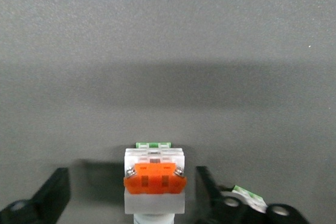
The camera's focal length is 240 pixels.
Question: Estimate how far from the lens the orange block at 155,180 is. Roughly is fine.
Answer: 5 in

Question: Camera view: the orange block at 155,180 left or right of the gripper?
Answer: right

